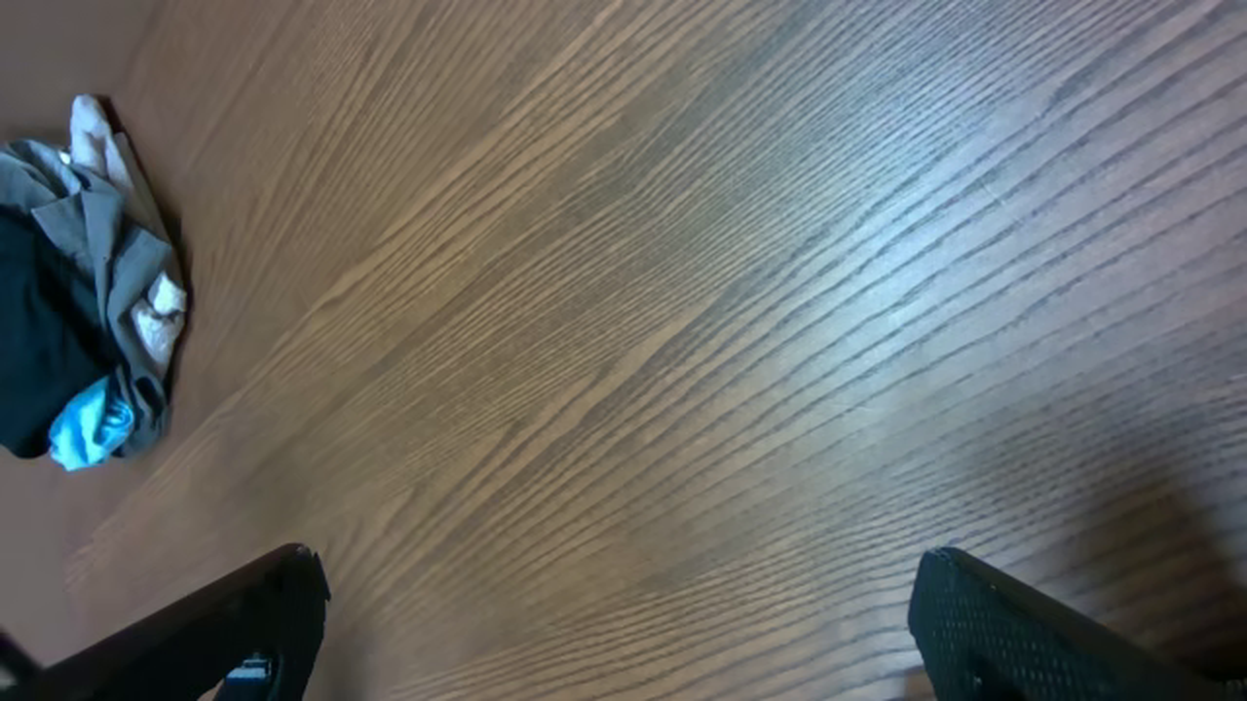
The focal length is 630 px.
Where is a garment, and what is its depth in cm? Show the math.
Position in the image: (92, 427)
Edge pixels: (57, 460), (119, 398)
Span in the image = √((119 − 57)² + (460 − 398)²) = 88 px
Real span ≈ 8.5 cm
Distance from the camera = focal length × real span ÷ span in the image = 630 × 8.5 ÷ 88 = 60.9 cm
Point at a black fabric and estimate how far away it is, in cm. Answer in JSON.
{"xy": [53, 351], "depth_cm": 53.7}
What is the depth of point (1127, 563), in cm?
22.8
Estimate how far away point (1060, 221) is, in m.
0.232
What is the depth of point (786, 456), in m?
0.294
